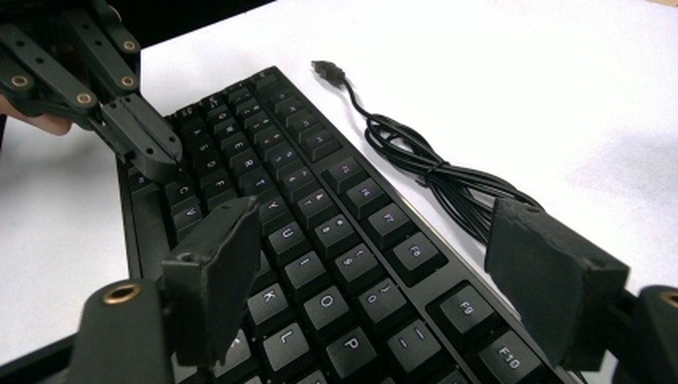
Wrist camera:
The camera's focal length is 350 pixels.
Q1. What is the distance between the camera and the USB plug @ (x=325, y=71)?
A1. 26.3 cm

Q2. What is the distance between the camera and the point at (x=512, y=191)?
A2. 15.9 cm

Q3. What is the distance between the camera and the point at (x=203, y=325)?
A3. 6.4 cm

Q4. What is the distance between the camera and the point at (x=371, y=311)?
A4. 12.4 cm

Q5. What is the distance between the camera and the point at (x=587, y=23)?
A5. 25.7 cm

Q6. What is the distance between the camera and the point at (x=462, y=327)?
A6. 11.4 cm

